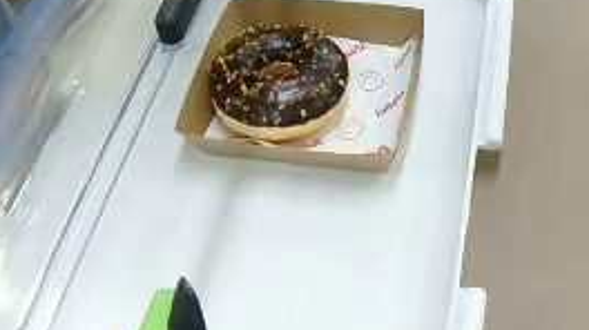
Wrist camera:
Query: Which object, the chocolate donut at (279, 72) or the white tray at (324, 270), has more distance to the camera?
Result: the chocolate donut
Query: dist the chocolate donut at (279, 72) to the white tray at (324, 270)? Roughly is fine.
Result: around 149mm
Query: How far should the jaws open to grab the chocolate donut at (279, 72)? Roughly is fine.
Result: around 93mm
